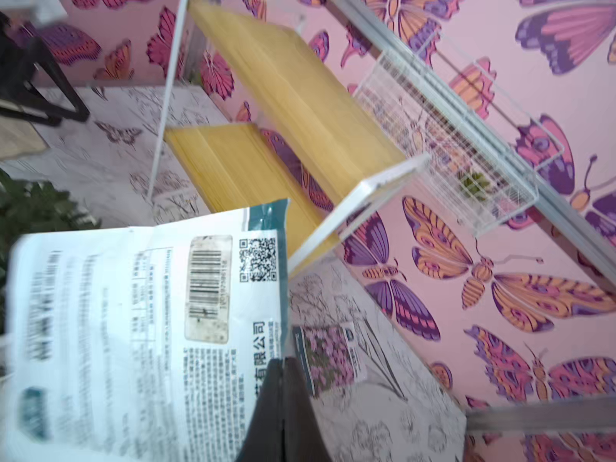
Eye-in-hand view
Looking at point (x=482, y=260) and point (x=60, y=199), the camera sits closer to point (x=60, y=199).
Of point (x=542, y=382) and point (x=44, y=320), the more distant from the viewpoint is point (x=542, y=382).
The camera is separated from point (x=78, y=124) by 47 centimeters.
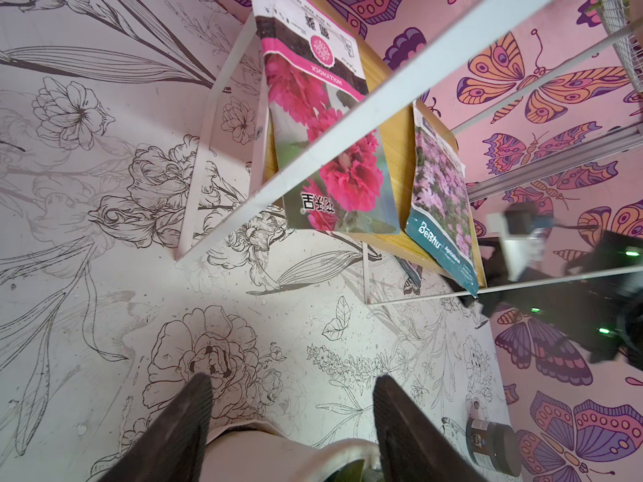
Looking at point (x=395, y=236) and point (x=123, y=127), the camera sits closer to point (x=395, y=236).
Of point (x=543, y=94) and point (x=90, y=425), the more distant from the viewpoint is point (x=543, y=94).
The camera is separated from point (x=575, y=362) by 65 centimeters.
